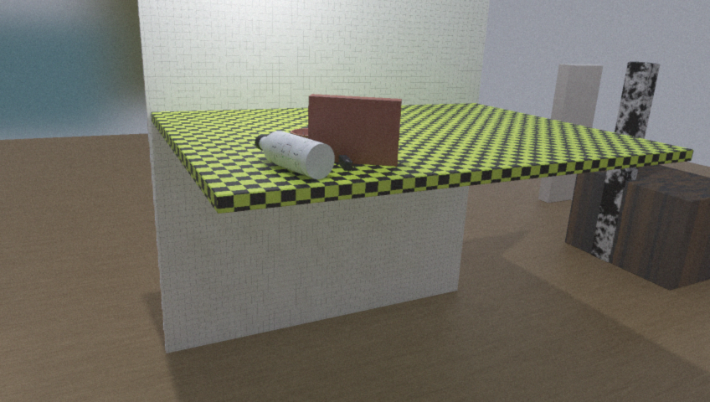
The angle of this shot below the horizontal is 18 deg.
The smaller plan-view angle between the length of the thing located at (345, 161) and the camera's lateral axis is 77 deg.
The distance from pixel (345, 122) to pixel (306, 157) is 6 in.
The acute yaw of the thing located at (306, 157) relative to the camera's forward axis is 42 deg.
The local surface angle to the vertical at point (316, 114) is 0 deg.
